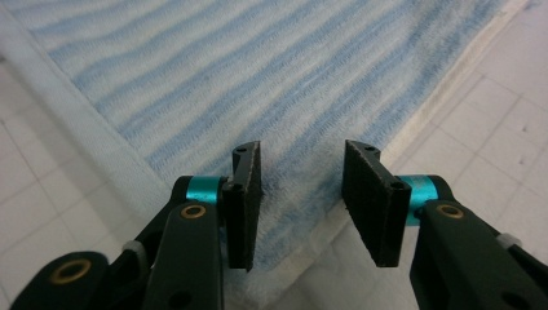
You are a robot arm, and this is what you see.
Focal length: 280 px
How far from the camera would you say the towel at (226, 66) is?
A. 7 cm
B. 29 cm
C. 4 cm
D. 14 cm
D
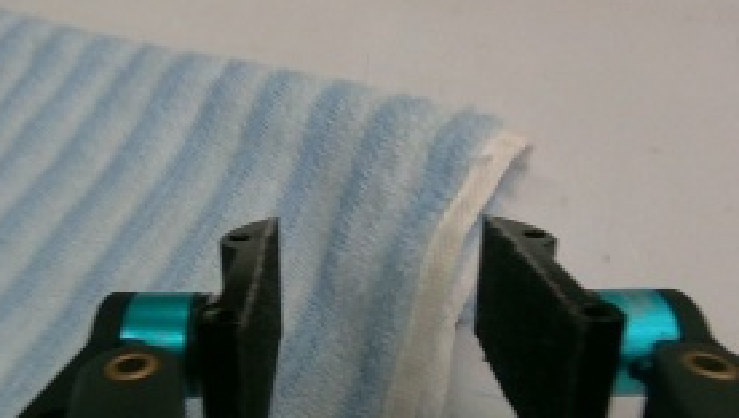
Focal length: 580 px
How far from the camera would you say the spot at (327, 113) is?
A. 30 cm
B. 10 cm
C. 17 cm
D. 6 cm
C
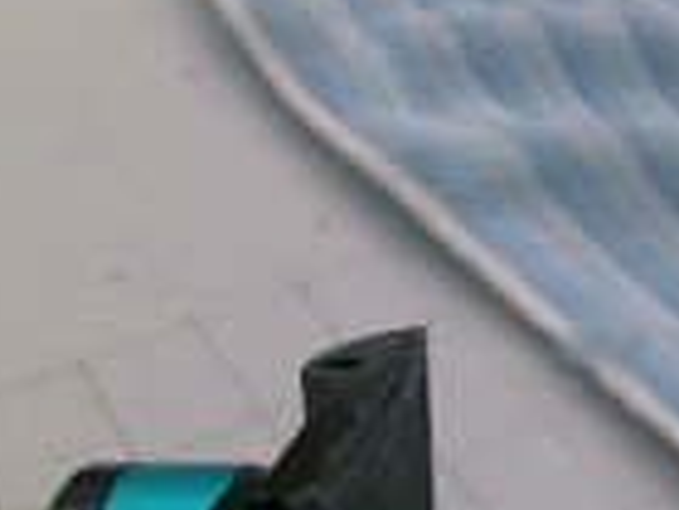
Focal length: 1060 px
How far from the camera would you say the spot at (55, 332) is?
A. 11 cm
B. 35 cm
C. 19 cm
C
